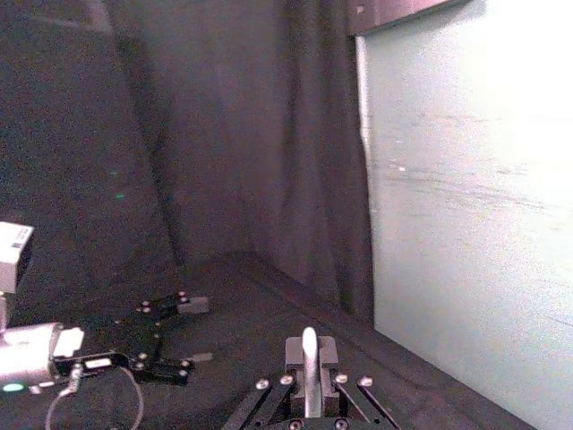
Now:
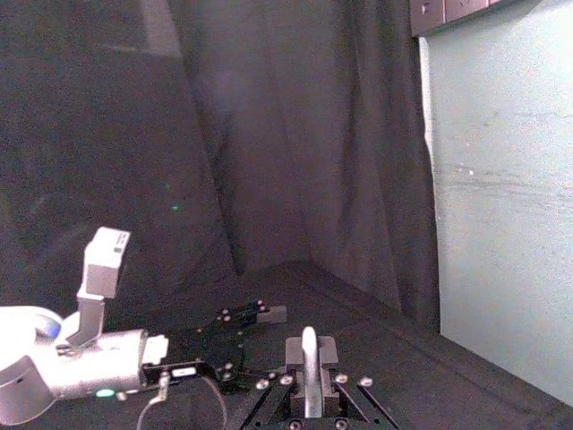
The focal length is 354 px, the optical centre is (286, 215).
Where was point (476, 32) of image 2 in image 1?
[407, 36]
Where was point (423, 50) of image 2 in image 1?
[360, 49]
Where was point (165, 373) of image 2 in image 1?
[78, 365]
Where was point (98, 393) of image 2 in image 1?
[5, 388]
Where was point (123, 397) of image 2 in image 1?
[37, 390]
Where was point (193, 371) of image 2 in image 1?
[108, 362]
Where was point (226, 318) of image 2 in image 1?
[146, 309]
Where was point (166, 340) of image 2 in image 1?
[82, 333]
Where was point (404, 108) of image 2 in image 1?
[342, 105]
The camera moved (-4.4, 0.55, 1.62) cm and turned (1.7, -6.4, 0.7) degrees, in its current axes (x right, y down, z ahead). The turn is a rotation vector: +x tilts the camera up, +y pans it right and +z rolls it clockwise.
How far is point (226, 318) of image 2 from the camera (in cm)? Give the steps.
In image 1: (146, 309)
Lens distortion: small
With the camera's turn undone = (146, 309) rotated by (-1.7, 6.4, -0.7) degrees = (190, 318)
Shift in x = 190 − 226 = -36 px
Pixels from centre = 190 − 286 = -96 px
Depth = (focal length × move right − pixels from centre × move ahead) / shift = (354 × (-4.4) − (-96) × 1.62) / (-36) = (-1557.6 − (-155.52)) / (-36) = -1402.08 / (-36) = 38.9 cm
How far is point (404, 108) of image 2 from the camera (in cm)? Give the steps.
In image 1: (342, 105)
Lens distortion: small
With the camera's turn undone = (342, 105) rotated by (-1.7, 6.4, -0.7) degrees = (381, 113)
Shift in x = 381 − 404 = -23 px
Pixels from centre = 381 − 286 = 95 px
Depth = (focal length × move right − pixels from centre × move ahead) / shift = (354 × (-4.4) − 95 × 1.62) / (-23) = (-1557.6 − 153.9) / (-23) = -1711.5 / (-23) = 74.4 cm
